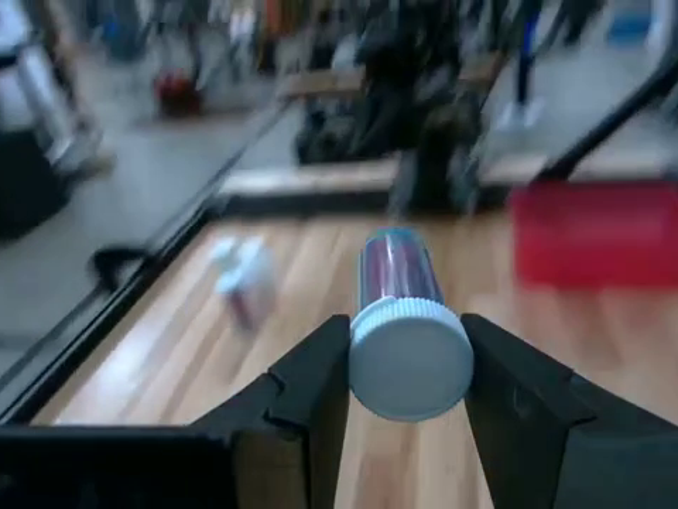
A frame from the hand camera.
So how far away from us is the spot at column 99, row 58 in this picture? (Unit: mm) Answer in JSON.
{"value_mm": 5187}

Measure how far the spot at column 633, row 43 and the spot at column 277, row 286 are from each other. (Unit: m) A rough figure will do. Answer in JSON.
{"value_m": 5.26}

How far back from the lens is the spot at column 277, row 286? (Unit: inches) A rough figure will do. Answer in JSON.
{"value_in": 23}

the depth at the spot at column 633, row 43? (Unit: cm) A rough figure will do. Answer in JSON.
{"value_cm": 434}

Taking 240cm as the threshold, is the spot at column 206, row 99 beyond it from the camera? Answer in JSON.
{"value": true}

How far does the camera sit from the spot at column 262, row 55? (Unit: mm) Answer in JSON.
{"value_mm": 5181}

